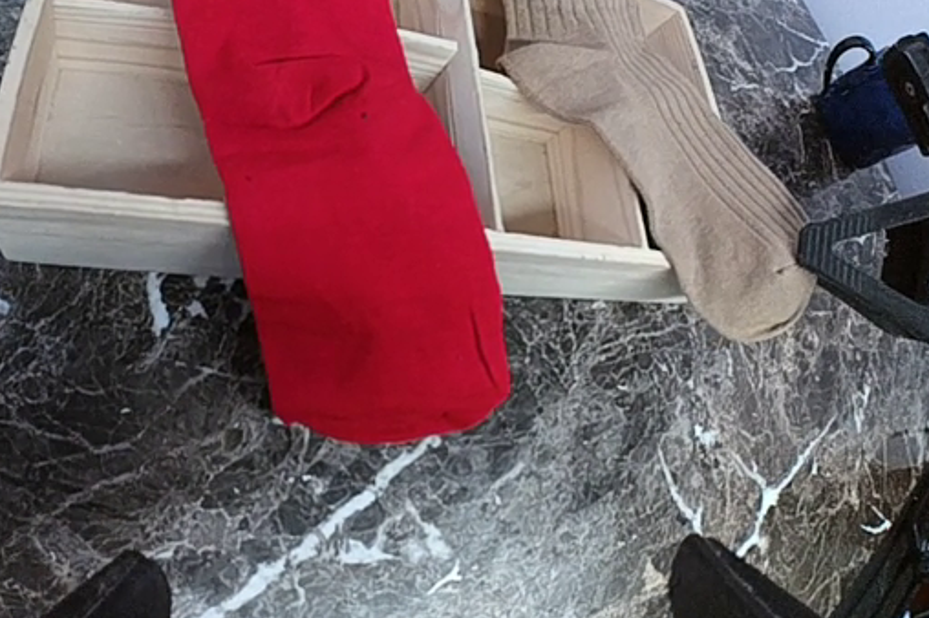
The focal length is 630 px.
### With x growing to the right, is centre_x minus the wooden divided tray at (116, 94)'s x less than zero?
no

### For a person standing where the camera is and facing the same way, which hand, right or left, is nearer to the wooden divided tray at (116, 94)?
left

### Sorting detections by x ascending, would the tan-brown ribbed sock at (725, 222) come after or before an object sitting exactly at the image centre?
after

